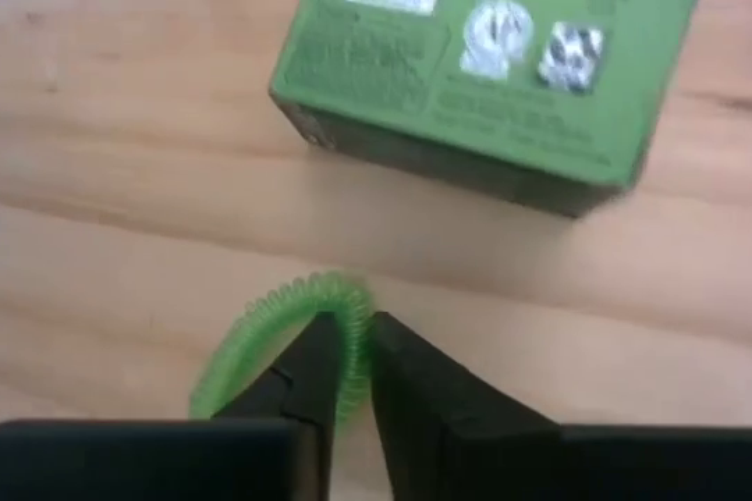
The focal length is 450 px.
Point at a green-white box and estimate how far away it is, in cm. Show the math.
Pixel: (475, 77)
Endpoints: (279, 109), (659, 109)
Size in the image = 659 - 279 = 380 px
Actual size ≈ 6.9 cm
Depth = focal length × actual size / size in the image = 450 × 6.9 / 380 = 8.2 cm
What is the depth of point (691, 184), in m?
0.10
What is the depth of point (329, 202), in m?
0.12
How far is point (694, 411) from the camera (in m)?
0.09
